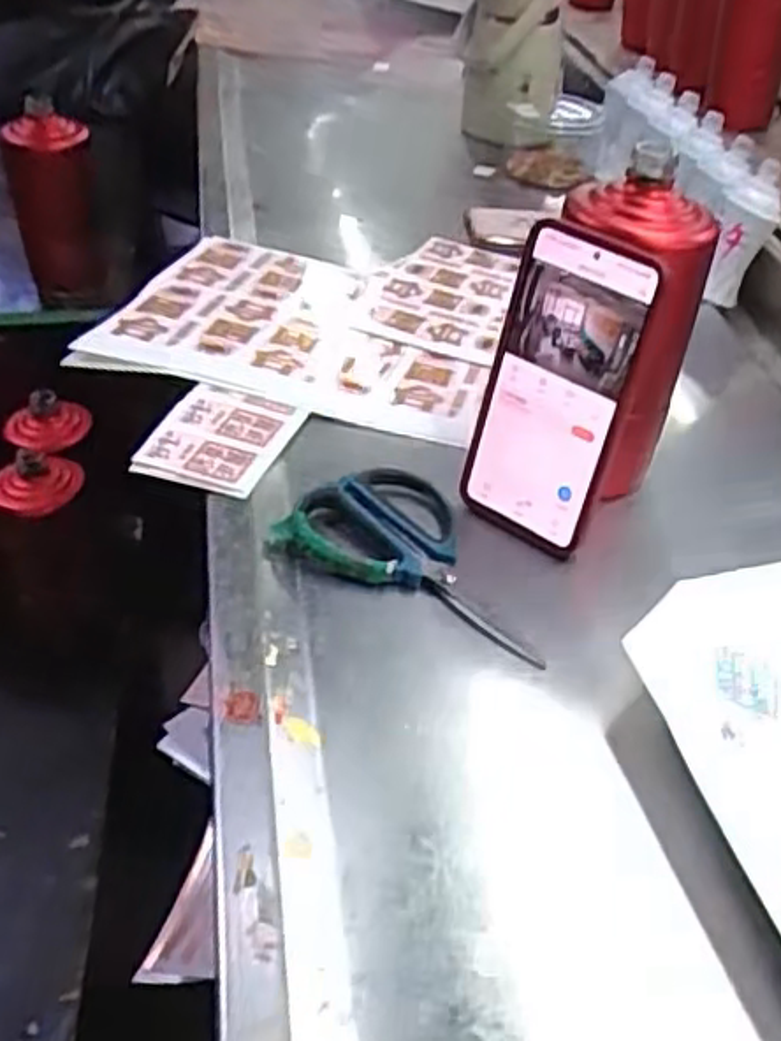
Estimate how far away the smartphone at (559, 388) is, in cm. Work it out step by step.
Edges: (602, 238), (510, 532)
True size across the view ≈ 16.5 cm
Size in pixels = √((602 − 510)² + (532 − 238)²) = 308 px
Focal length ≈ 1000 px
Depth = focal length × true size ÷ size in pixels = 1000 × 16.5 ÷ 308 = 53.6 cm
